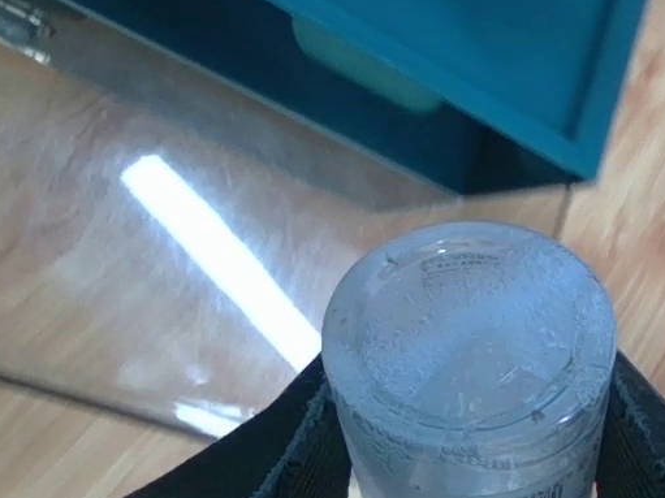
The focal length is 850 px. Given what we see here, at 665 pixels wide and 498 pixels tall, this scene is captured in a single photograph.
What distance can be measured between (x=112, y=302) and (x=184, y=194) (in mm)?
52

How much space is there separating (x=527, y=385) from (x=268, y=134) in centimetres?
28.3

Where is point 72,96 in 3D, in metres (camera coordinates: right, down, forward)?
(-0.099, -0.059, 0.352)

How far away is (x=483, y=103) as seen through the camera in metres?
0.241

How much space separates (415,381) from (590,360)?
0.079ft

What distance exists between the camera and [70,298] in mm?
350

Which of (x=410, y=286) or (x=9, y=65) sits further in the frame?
(x=9, y=65)

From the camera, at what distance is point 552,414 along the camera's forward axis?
108 millimetres

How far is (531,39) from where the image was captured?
0.823ft

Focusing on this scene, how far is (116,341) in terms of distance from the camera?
14.04 inches

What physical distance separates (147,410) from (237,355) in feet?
0.139

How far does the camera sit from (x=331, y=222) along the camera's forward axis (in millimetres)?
396

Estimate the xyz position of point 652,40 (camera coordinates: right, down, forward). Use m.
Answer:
(0.192, -0.126, 0.484)

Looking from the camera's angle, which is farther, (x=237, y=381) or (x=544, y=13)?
(x=237, y=381)

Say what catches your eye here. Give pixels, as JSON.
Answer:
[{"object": "clear frosted bottle", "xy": [469, 423]}]

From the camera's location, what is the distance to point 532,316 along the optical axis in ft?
0.384

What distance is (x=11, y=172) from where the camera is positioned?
343 mm

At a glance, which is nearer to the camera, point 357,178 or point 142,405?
point 142,405
